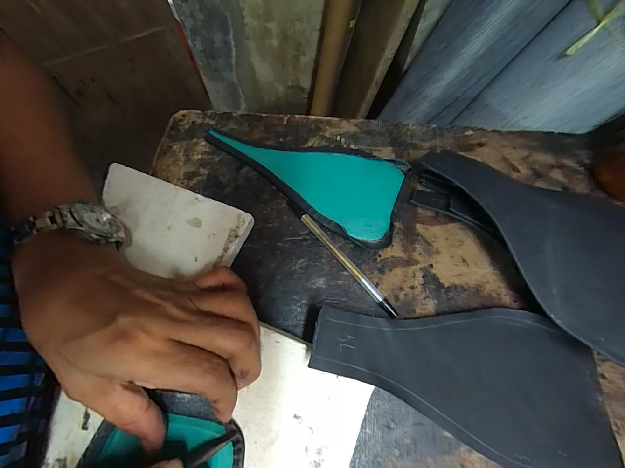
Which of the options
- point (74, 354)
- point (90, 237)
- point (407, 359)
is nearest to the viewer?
point (74, 354)

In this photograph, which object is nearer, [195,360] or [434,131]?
[195,360]

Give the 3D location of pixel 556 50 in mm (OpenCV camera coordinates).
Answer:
(245, -185, 270)

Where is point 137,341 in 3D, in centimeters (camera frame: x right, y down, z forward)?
(-8.6, 5.3, 13.2)

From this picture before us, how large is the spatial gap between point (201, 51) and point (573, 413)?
3.285 ft

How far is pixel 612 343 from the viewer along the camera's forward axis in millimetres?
180

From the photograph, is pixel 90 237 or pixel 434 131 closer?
pixel 90 237

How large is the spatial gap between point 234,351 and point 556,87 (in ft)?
1.252

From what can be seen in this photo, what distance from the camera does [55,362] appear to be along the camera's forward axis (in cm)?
14.0

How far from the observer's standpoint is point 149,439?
0.508 feet

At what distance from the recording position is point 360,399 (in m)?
0.179

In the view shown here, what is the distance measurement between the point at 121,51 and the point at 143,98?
0.127m

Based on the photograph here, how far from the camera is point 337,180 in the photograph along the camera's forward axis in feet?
0.851

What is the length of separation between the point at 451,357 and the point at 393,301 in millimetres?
57

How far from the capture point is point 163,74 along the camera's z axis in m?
0.808

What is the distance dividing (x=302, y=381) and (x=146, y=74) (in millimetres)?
974

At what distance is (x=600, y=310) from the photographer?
19.0cm

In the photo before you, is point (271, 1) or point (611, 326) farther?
point (271, 1)

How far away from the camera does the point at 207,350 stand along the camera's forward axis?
0.150 meters

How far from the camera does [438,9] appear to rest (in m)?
0.361

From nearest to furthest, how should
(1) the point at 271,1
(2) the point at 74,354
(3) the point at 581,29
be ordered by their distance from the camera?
1. (2) the point at 74,354
2. (3) the point at 581,29
3. (1) the point at 271,1

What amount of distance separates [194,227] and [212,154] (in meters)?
0.095

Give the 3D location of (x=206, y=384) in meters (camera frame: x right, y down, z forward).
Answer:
(-0.055, 0.079, 0.140)
